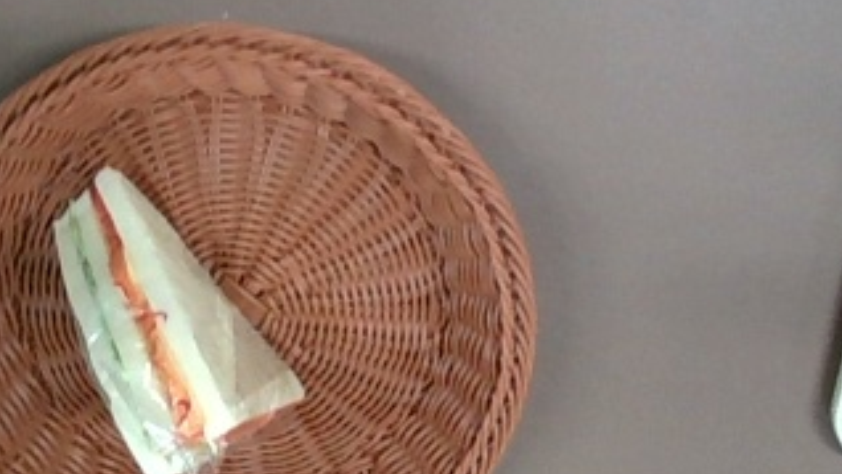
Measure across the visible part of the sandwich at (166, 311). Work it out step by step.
Physical span ≈ 6.9 cm
Edge pixels: (90, 370), (210, 278)
Apparent span = √((210 − 90)² + (370 − 278)²) = 151 px
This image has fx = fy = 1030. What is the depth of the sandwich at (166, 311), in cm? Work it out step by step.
Distance = focal length × physical span ÷ apparent span = 1030 × 6.9 ÷ 151 = 47.1 cm
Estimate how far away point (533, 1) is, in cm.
49.1
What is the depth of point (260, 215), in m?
0.50
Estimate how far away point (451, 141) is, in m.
0.45
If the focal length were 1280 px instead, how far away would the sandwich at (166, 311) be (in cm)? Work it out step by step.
Distance = focal length × physical span ÷ apparent span = 1280 × 6.9 ÷ 151 = 58.5 cm
